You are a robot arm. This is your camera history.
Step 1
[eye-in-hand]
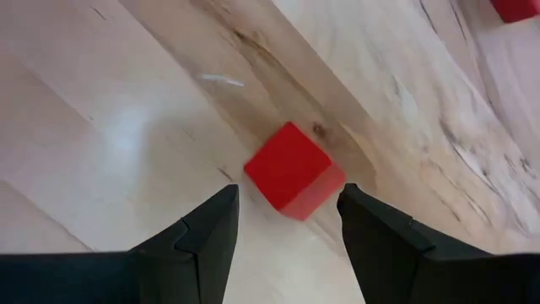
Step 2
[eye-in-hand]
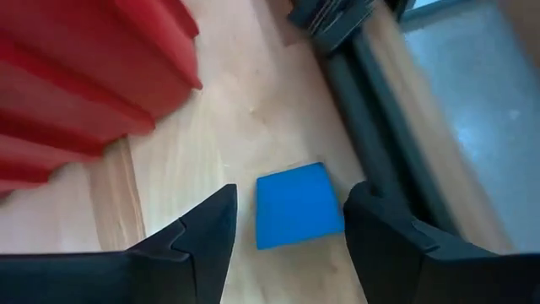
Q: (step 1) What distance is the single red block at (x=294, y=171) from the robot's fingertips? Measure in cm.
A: 1.6 centimetres
